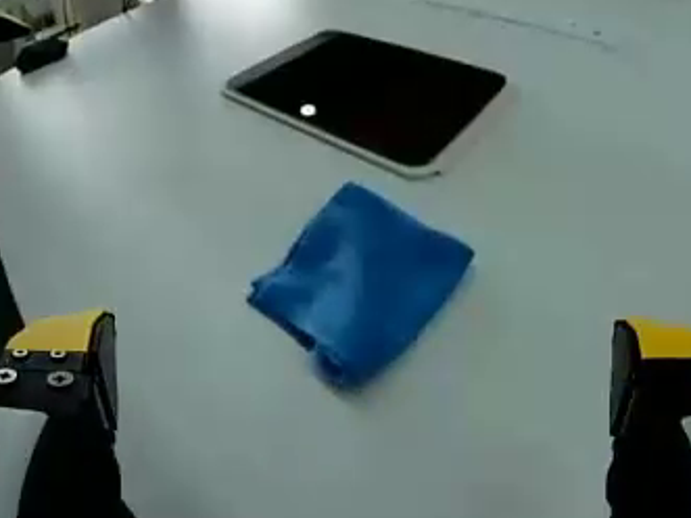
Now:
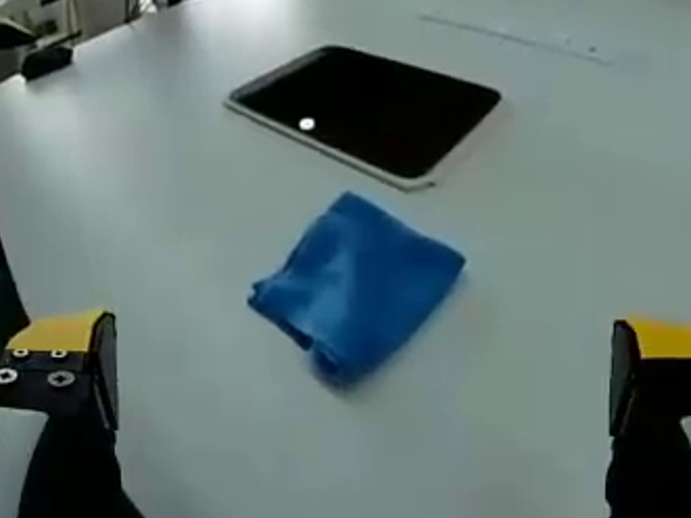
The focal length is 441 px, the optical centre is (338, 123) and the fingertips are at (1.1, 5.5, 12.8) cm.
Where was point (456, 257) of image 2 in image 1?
[464, 251]
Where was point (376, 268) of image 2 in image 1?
[382, 264]
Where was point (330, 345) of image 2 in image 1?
[335, 348]
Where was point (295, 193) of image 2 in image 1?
[295, 184]
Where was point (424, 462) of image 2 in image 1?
[433, 467]
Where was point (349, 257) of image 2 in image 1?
[353, 253]
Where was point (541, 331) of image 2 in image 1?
[552, 327]
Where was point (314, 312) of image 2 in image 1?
[316, 312]
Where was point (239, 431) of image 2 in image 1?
[239, 435]
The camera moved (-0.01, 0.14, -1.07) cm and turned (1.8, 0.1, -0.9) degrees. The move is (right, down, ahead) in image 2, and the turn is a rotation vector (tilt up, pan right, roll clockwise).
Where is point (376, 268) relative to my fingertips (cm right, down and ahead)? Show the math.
In image 1: (382, 264)
Lens distortion: too large to triangulate
Estimated depth ~ 22.7 cm
Right of the camera ~ 2.1 cm
Down from the camera ~ 7.8 cm
From the fingertips = (right, down, depth) - fingertips = (2.1, 7.8, 22.7) - (1.1, 5.5, 12.8) = (1.0, 2.3, 9.9) cm
Would closing now pinch that exact spot? no
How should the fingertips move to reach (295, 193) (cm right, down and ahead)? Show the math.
In image 1: (295, 184)
Lens distortion: small
Without the rotation = (295, 184) rotated by (-1.8, -0.1, 0.9) degrees = (293, 198)
Shift in y = 198 - 193 = 5 px, too small to triangulate
Estimated depth ~ 31.6 cm
Right of the camera = (x - centre x) * depth / focal length = (295 - 338) * 31.6 / 441 = -3.1 cm
Down from the camera = (y - centre y) * depth / focal length = (193 - 123) * 31.6 / 441 = 5.0 cm
From the fingertips = (right, down, depth) - fingertips = (-3.1, 5.0, 31.6) - (1.1, 5.5, 12.8) = (-4.2, -0.5, 18.8) cm
Would closing now pinch that exact spot? no
